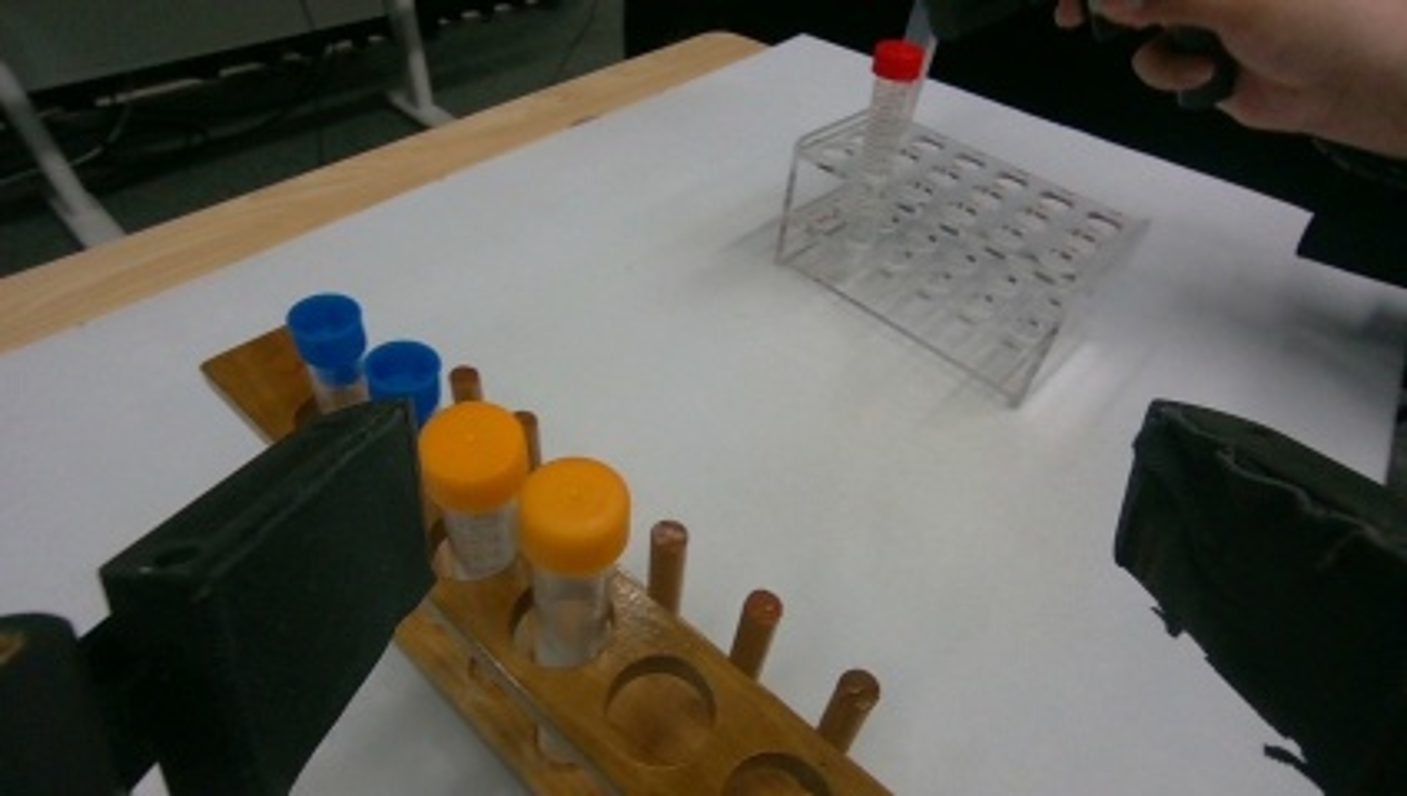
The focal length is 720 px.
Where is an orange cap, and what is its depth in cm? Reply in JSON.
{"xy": [572, 502], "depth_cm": 13.3}
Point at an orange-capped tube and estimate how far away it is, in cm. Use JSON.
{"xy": [472, 436], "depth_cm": 14.4}
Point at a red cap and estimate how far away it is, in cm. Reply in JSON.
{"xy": [897, 51], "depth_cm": 30.8}
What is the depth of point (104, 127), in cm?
158.4
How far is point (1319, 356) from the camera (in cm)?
38.4
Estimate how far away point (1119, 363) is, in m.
0.370
